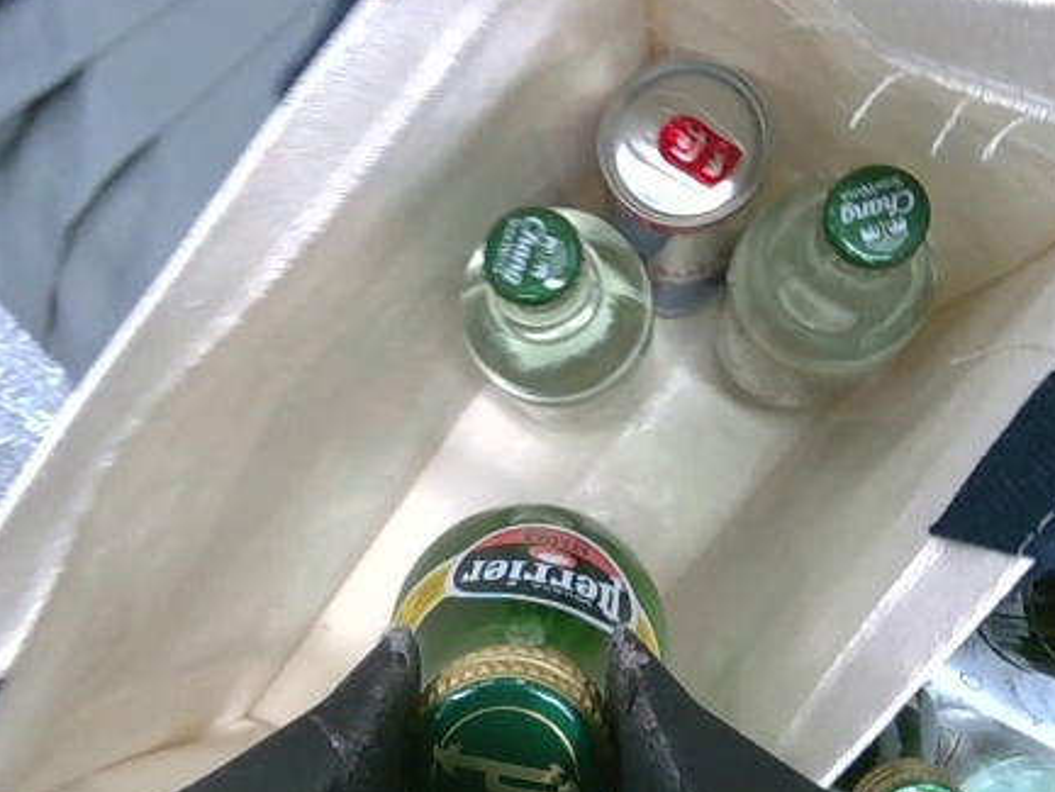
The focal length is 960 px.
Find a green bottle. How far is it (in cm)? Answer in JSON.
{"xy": [517, 598], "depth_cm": 15.3}
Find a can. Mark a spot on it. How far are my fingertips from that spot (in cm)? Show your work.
Where the fingertips would meet: at (513, 648), depth ≈ 14.9 cm
Can: at (680, 135), depth ≈ 28.5 cm
Ahead = object depth - fingertip depth = 28.5 - 14.9 = 13.6 cm
Right of the fingertips ≈ 4.9 cm
Down from the fingertips ≈ -13.5 cm
Distance = √(ahead² + right² + down²) = √(13.6² + 4.9² + (-13.5)²) = 19.8 cm
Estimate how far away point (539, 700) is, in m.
0.118
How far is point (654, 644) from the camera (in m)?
0.168
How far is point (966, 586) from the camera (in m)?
0.159
